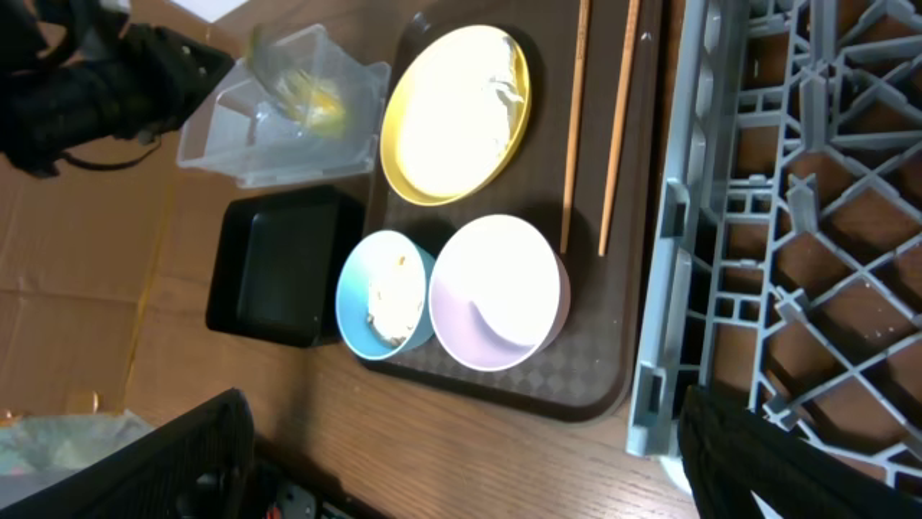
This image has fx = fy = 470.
left or right to line up w/ the wooden chopstick at pixel (623,103)? Tell me briefly. Answer: For the wooden chopstick at pixel (623,103), it's right.
Is the wooden chopstick at pixel (623,103) higher or lower than the gripper's aim point in the wrist camera, and by what distance? Tell me briefly. Answer: Just 3.0 centimetres up.
How much more forward travel do the fingers need to be level with the wooden chopstick at pixel (623,103)? Tell me briefly. Answer: Roughly 30.9 centimetres.
